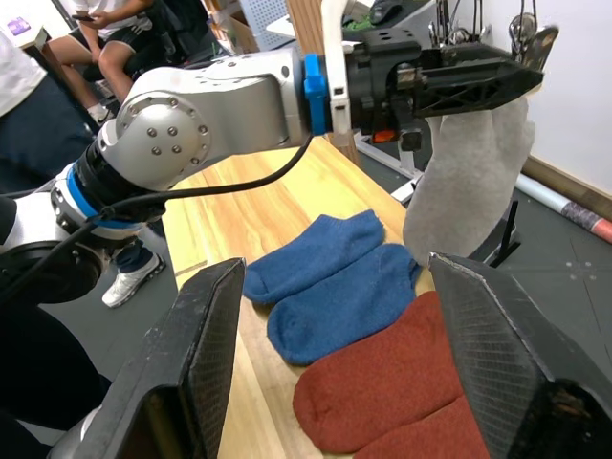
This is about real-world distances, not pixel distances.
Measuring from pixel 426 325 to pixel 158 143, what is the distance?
25.4 cm

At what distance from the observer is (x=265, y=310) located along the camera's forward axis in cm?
40.3

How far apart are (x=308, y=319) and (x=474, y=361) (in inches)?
11.64

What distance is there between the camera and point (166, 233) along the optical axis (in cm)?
56.0

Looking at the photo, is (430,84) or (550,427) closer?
(550,427)

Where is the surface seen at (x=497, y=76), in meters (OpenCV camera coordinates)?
(0.106, -0.084, 0.209)

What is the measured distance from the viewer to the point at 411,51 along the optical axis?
0.694 ft

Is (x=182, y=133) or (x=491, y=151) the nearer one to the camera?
(x=182, y=133)

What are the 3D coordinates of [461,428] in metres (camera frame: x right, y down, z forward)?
(0.110, 0.144, 0.267)

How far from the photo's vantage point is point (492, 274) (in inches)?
3.19

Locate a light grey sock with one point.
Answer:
(469,192)

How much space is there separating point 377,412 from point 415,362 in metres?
0.051

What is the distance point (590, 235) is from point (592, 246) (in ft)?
0.115

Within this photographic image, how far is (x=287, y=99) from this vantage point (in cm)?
22.4

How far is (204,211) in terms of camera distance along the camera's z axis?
57.2 centimetres

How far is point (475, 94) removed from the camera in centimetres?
21.8

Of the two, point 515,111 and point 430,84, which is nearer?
point 430,84

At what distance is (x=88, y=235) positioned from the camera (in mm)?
262
